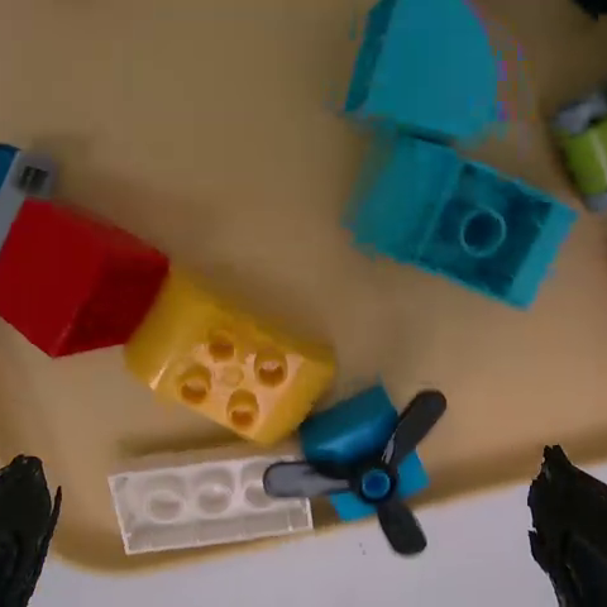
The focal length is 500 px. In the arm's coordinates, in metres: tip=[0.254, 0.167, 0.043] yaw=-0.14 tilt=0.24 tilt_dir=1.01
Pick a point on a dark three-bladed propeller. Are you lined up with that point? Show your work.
Dark three-bladed propeller: at (374, 481)
Where the gripper would land: (269, 381)
Offset right in the picture ≈ 0.032 m
Offset up in the picture ≈ -0.033 m
Picture right, in the arm's axes = (cos(yaw), sin(yaw)) = (cos(-0.14), sin(-0.14)) = (0.990, -0.140)
Picture up, in the arm's axes = (-sin(yaw), cos(yaw)) = (0.140, 0.990)
Move = offset right × picture right + offset up × picture up = 0.032 × (0.990, -0.140) + (-0.033) × (0.140, 0.990) = (0.027, -0.037) m
Target = tip + move = (0.254, 0.167) + (0.027, -0.037) = (0.281, 0.130) m
Distance to move = √(0.027² + (-0.037)²) = 0.046 m
Lined up (within 0.02 m)? 0.046 ≥ 0.02, so no
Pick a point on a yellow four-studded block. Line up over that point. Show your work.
Yellow four-studded block: at (230, 367)
Where the gripper would land: (269, 381)
Offset right in the picture ≈ -0.011 m
Offset up in the picture ≈ 0.005 m
Picture right, in the arm's axes = (cos(yaw), sin(yaw)) = (cos(-0.14), sin(-0.14)) = (0.990, -0.140)
Picture up, in the arm's axes = (-sin(yaw), cos(yaw)) = (0.140, 0.990)
Move = offset right × picture right + offset up × picture up = -0.011 × (0.990, -0.140) + 0.005 × (0.140, 0.990) = (-0.010, 0.006) m
Target = tip + move = (0.254, 0.167) + (-0.010, 0.006) = (0.244, 0.173) m
Distance to move = √((-0.010)² + 0.006²) = 0.012 m
Lined up already (within 0.02 m)? 0.012 < 0.02, so yes
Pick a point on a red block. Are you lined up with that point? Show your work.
Red block: at (73, 280)
Where the gripper would land: (269, 381)
Offset right in the picture ≈ -0.050 m
Offset up in the picture ≈ 0.033 m
Picture right, in the arm's axes = (cos(yaw), sin(yaw)) = (cos(-0.14), sin(-0.14)) = (0.990, -0.140)
Picture up, in the arm's axes = (-sin(yaw), cos(yaw)) = (0.140, 0.990)
Move = offset right × picture right + offset up × picture up = -0.050 × (0.990, -0.140) + 0.033 × (0.140, 0.990) = (-0.045, 0.040) m
Target = tip + move = (0.254, 0.167) + (-0.045, 0.040) = (0.209, 0.207) m
Distance to move = √((-0.045)² + 0.040²) = 0.060 m
Lined up (within 0.02 m)? 0.060 ≥ 0.02, so no
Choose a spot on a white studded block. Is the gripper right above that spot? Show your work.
White studded block: at (205, 505)
Where the gripper would land: (269, 381)
Offset right in the picture ≈ -0.022 m
Offset up in the picture ≈ -0.051 m
Picture right, in the arm's axes = (cos(yaw), sin(yaw)) = (cos(-0.14), sin(-0.14)) = (0.990, -0.140)
Picture up, in the arm's axes = (-sin(yaw), cos(yaw)) = (0.140, 0.990)
Move = offset right × picture right + offset up × picture up = -0.022 × (0.990, -0.140) + (-0.051) × (0.140, 0.990) = (-0.029, -0.047) m
Target = tip + move = (0.254, 0.167) + (-0.029, -0.047) = (0.225, 0.120) m
Distance to move = √((-0.029)² + (-0.047)²) = 0.055 m
Lined up (within 0.02 m)? 0.055 ≥ 0.02, so no
